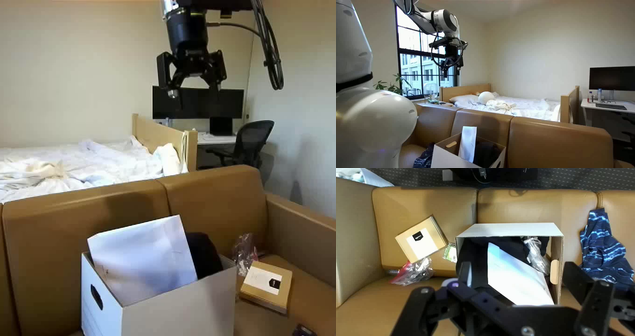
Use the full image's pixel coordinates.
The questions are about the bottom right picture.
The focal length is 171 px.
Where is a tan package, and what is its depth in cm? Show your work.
Location: (422, 239)
Edges: (413, 226), (429, 254)
Span in the image = sqrt((429 - 413)^2 + (254 - 226)^2) = 32 px
Real span ≈ 16.6 cm
Depth = focal length * real span / span in the image = 171 * 16.6 / 32 = 88.7 cm
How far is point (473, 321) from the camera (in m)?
0.10
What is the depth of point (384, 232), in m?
0.96
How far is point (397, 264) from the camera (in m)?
1.00
